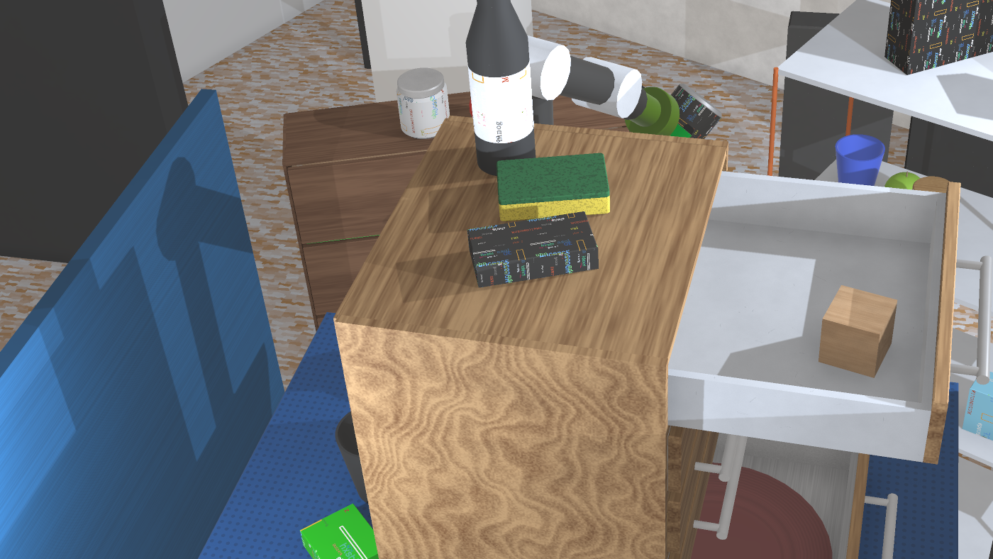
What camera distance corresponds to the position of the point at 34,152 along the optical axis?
3401 mm

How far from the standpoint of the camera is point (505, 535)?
4.554 feet

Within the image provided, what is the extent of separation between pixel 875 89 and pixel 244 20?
2.64m

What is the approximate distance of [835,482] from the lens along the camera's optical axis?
1637 mm

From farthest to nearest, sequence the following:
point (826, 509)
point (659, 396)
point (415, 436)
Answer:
point (826, 509) > point (415, 436) > point (659, 396)

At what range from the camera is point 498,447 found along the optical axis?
131.0cm

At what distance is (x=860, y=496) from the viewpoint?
1525 mm

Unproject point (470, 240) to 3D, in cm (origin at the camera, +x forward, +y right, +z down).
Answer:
(130.3, -2.4, -3.6)

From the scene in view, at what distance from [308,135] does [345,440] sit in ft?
3.04

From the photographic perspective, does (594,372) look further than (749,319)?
No

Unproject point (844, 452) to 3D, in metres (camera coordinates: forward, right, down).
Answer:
(1.633, 0.401, 0.199)

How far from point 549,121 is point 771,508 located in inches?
19.83

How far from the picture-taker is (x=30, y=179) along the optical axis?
11.351 ft

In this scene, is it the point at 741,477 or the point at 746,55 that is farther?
the point at 746,55

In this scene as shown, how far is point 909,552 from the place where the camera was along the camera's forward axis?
156.6cm

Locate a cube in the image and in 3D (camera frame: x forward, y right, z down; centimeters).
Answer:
(857, 330), at (125.6, 32.0, 4.6)

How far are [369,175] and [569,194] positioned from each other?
3.659 feet

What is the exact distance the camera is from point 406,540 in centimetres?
143.7
